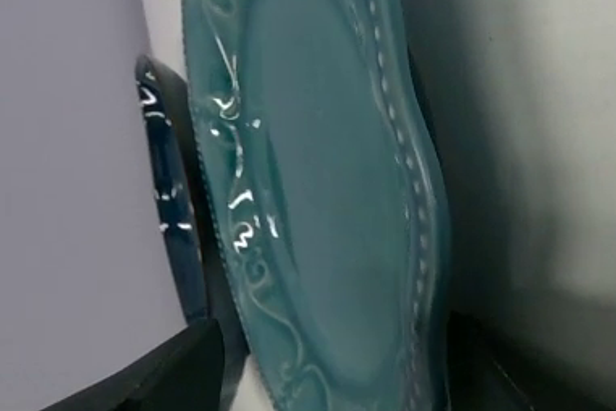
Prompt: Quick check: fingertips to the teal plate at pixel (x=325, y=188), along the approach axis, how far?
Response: Close to 2.4 inches.

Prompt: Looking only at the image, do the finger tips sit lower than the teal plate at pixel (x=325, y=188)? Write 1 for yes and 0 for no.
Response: 1.

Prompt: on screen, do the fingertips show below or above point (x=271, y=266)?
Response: In the image, the fingertips are below point (x=271, y=266).

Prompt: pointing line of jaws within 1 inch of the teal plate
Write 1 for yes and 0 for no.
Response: 1

